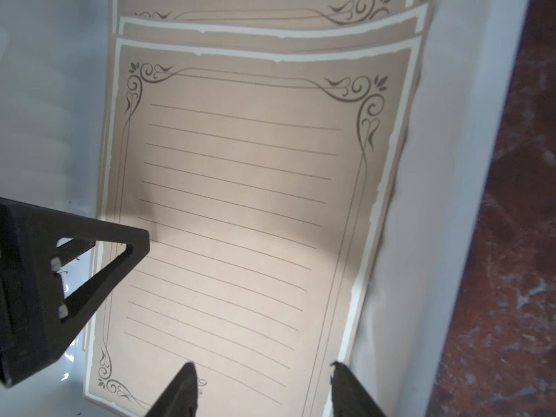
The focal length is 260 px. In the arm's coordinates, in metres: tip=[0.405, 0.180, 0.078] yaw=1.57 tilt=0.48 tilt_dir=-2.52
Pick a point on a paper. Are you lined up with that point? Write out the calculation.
Paper: pixel (297, 19)
Spot straight below the gripper: (294, 308)
Offset right in the image ≈ 0.000 m
Offset up in the image ≈ 0.154 m
Image right, in the arm's axes = (cos(yaw), sin(yaw)) = (cos(1.57), sin(1.57)) = (0.001, 1.000)
Image up, in the arm's axes = (-sin(yaw), cos(yaw)) = (-1.000, 0.001)
Move = offset right × image right + offset up × image up = 0.000 × (0.001, 1.000) + 0.154 × (-1.000, 0.001) = (-0.154, 0.000) m
Target = tip + move = (0.405, 0.180) + (-0.154, 0.000) = (0.251, 0.180) m
Length of the move = √((-0.154)² + 0.000²) = 0.154 m
Lined up (within 0.02 m)? 0.154 ≥ 0.02, so no
